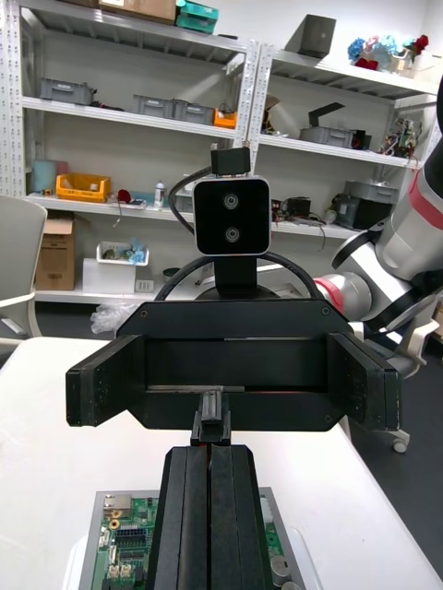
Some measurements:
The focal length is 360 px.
> length the black connector near (237, 160) please
I need it in m.
0.021
> Find the true width of the black connector near (237, 160). I need it in m.
0.014
